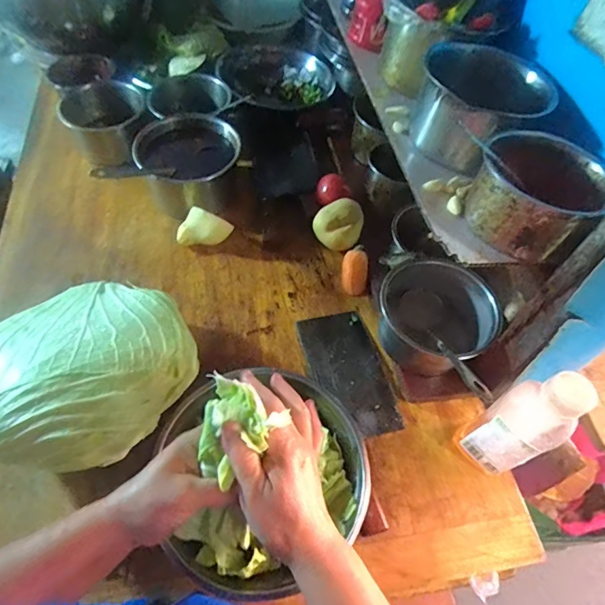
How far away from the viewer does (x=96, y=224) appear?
0.756 meters

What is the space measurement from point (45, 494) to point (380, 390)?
43.9 cm

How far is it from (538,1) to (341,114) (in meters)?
0.436

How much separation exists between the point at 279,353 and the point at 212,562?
274 millimetres

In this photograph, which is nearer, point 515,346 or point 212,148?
point 515,346

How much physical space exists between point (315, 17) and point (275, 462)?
0.982 metres

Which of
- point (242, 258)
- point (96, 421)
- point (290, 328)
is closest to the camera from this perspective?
point (96, 421)

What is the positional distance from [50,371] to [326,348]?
35.4 cm

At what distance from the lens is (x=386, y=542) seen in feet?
1.691

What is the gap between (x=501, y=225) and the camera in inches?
17.82

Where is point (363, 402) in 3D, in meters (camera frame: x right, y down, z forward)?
(0.082, 0.135, 0.599)

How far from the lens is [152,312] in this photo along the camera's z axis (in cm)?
53.2

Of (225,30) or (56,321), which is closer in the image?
(56,321)

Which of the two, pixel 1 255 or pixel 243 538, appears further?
pixel 1 255

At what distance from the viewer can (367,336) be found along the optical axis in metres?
0.660

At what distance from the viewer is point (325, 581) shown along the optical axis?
331 millimetres

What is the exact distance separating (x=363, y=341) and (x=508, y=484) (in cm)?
25.6

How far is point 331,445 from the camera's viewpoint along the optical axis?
21.12 inches

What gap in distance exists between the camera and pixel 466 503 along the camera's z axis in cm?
54.9

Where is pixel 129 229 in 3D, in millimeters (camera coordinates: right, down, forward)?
(-302, -126, 756)

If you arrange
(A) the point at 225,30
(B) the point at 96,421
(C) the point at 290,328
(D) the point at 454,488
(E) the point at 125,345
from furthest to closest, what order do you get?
(A) the point at 225,30 → (C) the point at 290,328 → (D) the point at 454,488 → (E) the point at 125,345 → (B) the point at 96,421

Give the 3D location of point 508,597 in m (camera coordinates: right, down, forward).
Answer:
(0.541, 0.777, 1.184)

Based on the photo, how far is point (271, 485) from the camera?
13.66 inches
